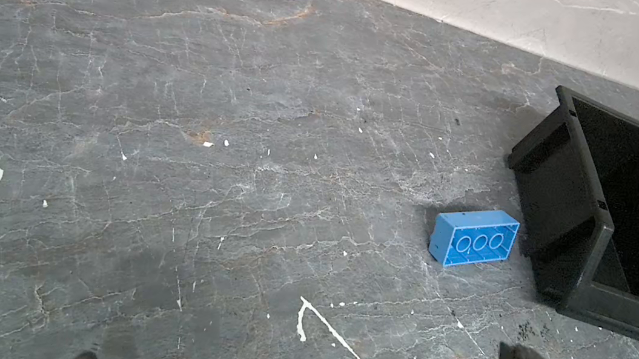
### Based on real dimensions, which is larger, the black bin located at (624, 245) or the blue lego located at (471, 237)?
the black bin

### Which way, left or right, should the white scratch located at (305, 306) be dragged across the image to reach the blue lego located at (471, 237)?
right

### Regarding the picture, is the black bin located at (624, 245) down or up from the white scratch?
up

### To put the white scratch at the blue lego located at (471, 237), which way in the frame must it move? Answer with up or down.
up

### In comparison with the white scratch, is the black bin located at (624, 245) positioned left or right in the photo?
right

